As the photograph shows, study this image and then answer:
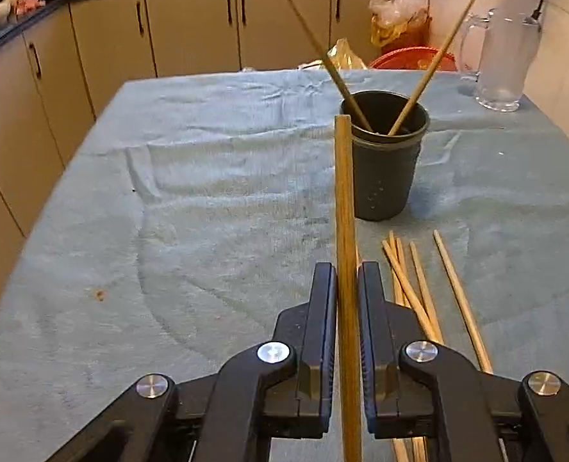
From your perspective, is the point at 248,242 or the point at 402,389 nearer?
the point at 402,389

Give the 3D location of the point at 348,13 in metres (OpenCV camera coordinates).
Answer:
(0.231, -0.839, 1.347)

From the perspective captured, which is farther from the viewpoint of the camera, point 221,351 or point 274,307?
point 274,307

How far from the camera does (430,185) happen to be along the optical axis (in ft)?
1.331

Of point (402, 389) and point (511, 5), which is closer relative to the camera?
point (402, 389)

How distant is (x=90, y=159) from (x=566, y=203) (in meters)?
0.589

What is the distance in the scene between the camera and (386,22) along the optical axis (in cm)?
117.5

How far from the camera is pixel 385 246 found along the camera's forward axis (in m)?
0.345

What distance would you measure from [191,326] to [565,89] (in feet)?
2.457

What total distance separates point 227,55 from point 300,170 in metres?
1.238

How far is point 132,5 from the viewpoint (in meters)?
1.284

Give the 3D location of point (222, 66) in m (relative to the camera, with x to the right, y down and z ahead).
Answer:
(-0.272, -0.661, 1.501)

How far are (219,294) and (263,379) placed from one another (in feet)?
0.833

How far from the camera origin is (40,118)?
3.915ft

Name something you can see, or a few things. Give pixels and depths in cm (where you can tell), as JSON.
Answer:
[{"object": "dark utensil cup", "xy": [384, 156], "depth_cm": 31.9}, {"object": "wooden chopstick", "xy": [345, 207]}, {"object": "towel-covered table", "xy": [222, 207], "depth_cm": 39.7}]

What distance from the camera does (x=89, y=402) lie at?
25.1 centimetres

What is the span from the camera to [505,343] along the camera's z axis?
26.7 centimetres

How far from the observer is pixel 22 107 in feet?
3.497
